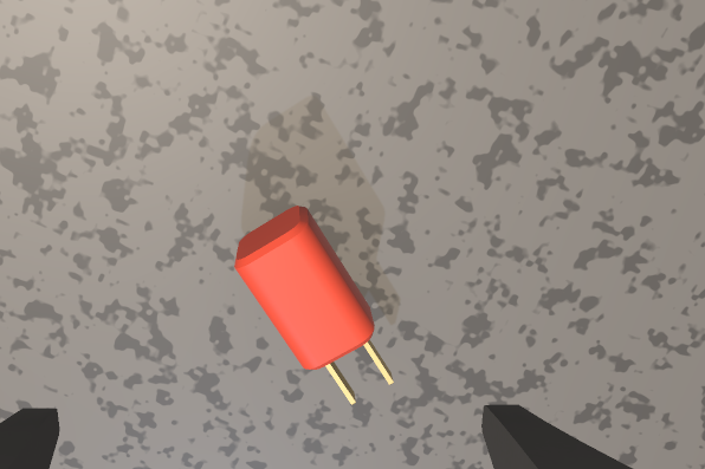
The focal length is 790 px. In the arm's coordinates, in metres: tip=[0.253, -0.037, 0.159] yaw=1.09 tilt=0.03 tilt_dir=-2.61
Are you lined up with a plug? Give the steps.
Plug: at (308, 293)
Spot straight below the gripper: (275, 280)
Offset right in the picture ≈ 0.009 m
Offset up in the picture ≈ -0.003 m
Picture right, in the arm's axes = (cos(yaw), sin(yaw)) = (cos(1.09), sin(1.09)) = (0.462, 0.887)
Picture up, in the arm's axes = (-sin(yaw), cos(yaw)) = (-0.887, 0.462)
Move = offset right × picture right + offset up × picture up = 0.009 × (0.462, 0.887) + (-0.003) × (-0.887, 0.462) = (0.007, 0.007) m
New position = tip + move = (0.253, -0.037) + (0.007, 0.007) = (0.260, -0.030) m
Distance to move = √(0.007² + 0.007²) = 0.010 m
Lined up (within 0.02 m)? 0.010 < 0.02, so yes
